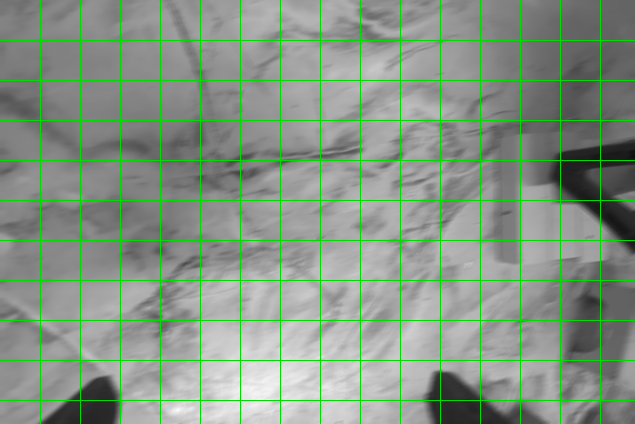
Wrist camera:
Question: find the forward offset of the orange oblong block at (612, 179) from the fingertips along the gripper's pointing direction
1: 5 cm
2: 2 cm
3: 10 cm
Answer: 3

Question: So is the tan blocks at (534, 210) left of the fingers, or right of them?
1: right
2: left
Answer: 1

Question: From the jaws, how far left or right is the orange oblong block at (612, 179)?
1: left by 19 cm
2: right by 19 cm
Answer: 2

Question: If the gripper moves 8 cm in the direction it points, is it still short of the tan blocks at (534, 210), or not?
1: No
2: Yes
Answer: 2

